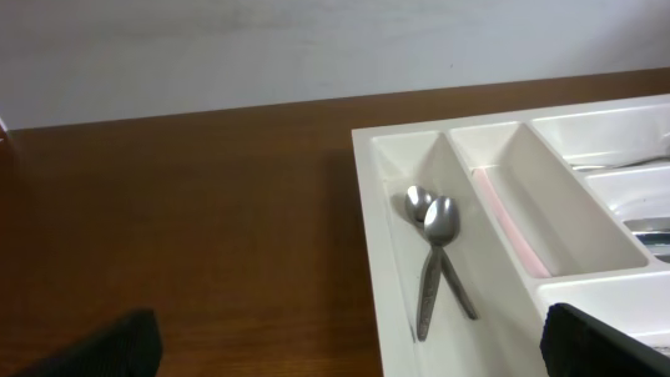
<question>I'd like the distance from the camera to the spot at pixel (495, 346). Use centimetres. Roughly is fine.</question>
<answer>26 centimetres</answer>
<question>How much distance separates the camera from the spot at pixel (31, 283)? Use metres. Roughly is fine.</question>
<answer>0.37 metres</answer>
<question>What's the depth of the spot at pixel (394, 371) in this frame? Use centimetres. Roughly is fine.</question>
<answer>20 centimetres</answer>
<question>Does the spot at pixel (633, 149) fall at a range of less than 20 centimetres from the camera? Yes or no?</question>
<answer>no</answer>
